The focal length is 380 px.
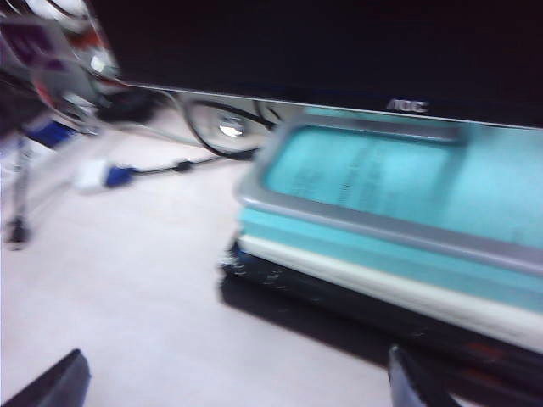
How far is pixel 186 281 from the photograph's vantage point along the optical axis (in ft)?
1.376

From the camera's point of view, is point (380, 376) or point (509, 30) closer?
point (509, 30)

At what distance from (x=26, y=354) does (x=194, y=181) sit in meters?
0.270

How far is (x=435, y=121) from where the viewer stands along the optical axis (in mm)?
384

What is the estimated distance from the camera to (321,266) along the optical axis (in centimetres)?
33.0

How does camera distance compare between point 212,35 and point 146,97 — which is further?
point 146,97

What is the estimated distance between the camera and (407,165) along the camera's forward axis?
13.89 inches

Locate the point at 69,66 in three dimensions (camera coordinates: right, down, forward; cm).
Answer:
(-34.6, -22.7, 64.7)

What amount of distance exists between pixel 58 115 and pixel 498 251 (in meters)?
0.687

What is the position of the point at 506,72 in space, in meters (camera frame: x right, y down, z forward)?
(0.137, -0.077, 0.231)

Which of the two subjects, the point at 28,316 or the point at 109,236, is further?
the point at 109,236

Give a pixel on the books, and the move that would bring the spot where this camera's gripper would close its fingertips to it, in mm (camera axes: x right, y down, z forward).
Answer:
(398, 221), offset (106, -22, 210)

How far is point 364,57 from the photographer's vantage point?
25.9cm

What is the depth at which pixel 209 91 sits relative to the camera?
13.25 inches

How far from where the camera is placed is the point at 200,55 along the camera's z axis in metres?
0.315

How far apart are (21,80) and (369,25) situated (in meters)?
0.738

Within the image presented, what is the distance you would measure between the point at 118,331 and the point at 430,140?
0.359 metres

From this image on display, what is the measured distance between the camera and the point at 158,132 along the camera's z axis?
62.8 centimetres
